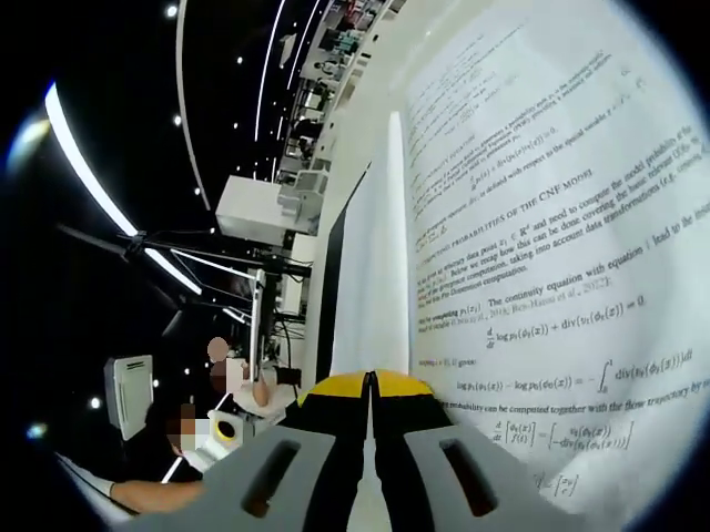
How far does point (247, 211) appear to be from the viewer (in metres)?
3.96

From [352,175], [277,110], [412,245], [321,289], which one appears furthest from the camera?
[277,110]

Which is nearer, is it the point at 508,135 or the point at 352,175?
the point at 508,135

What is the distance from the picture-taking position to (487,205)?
0.251 feet

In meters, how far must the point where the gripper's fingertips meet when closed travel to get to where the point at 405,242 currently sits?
0.08

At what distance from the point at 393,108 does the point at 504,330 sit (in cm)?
28.6

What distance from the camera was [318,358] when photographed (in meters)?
0.34

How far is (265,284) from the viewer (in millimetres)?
539

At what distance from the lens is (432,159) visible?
0.382ft

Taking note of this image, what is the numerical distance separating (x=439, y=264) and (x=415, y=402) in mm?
59

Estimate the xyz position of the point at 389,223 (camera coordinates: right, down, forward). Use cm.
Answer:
(1.8, -3.3, 16.1)

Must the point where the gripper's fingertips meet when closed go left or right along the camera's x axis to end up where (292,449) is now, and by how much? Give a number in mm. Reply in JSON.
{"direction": "left", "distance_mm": 25}

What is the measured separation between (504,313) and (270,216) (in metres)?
4.47

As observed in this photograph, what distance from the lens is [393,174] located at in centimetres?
16.8

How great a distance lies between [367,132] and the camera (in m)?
0.34

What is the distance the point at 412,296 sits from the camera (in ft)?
0.39

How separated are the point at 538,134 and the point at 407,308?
0.330ft

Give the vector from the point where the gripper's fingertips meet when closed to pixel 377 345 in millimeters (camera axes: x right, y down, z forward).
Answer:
(4, -14, 20)

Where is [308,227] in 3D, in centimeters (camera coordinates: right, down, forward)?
(-100.4, -77.7, 409.0)

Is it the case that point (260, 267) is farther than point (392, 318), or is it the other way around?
point (260, 267)

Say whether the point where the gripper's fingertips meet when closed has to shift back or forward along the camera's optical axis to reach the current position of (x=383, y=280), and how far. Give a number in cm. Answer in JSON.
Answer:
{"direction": "forward", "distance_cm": 2.9}

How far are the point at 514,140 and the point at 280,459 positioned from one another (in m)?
0.13

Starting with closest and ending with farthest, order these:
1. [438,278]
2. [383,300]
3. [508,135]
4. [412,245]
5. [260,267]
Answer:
[508,135] < [438,278] < [412,245] < [383,300] < [260,267]

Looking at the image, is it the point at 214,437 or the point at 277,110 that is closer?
the point at 214,437

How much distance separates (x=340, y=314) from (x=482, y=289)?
21.2 cm

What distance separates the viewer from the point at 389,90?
0.886ft

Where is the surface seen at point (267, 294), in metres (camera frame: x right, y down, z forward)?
(-0.245, 0.059, 0.555)
